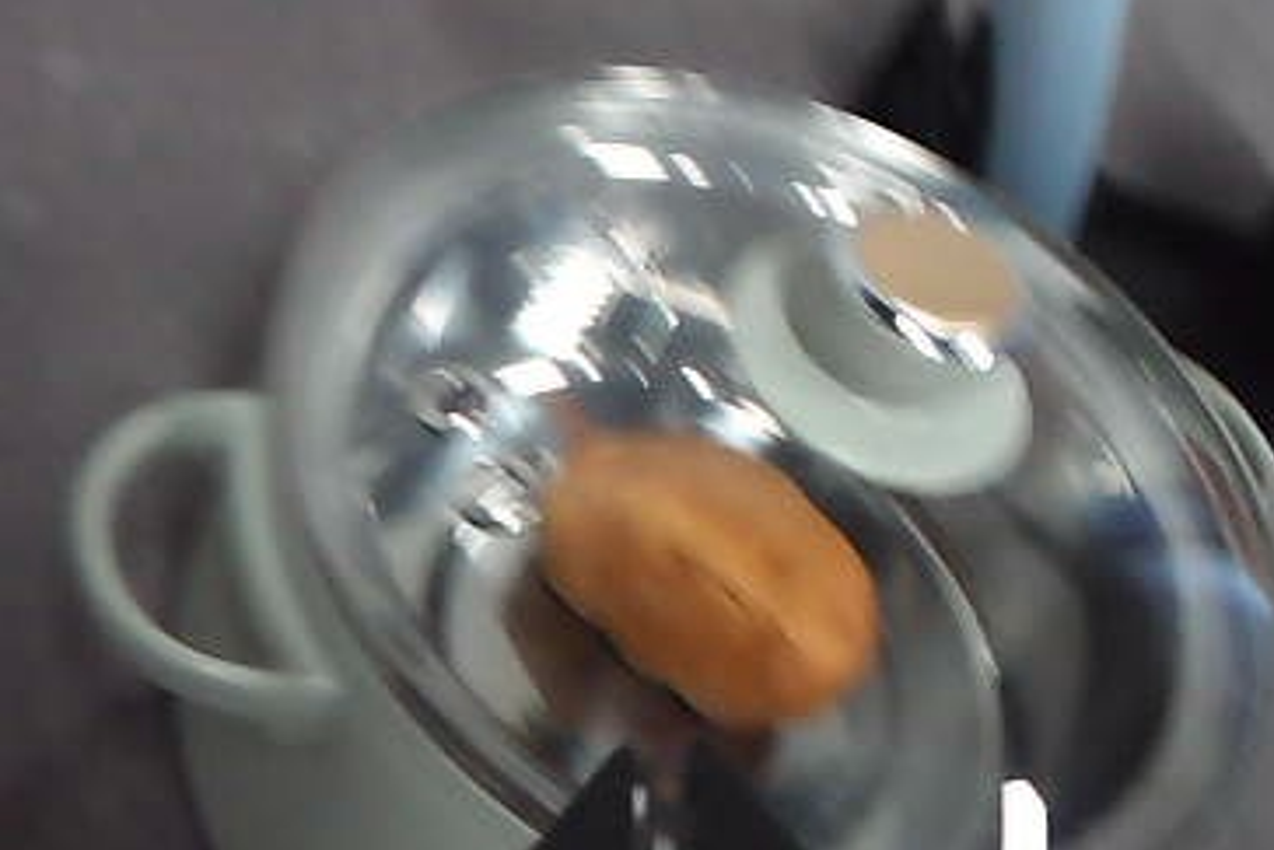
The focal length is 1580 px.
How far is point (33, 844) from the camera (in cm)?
38.6
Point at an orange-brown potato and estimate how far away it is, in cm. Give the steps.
Location: (691, 547)
Opposite edges: (579, 447), (840, 695)
Apparent span = √((840 − 579)² + (695 − 447)²) = 360 px
Physical span ≈ 9.0 cm
Depth = focal length × physical span ÷ apparent span = 1580 × 9.0 ÷ 360 = 39.5 cm
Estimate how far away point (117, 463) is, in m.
0.314
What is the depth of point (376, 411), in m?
0.344
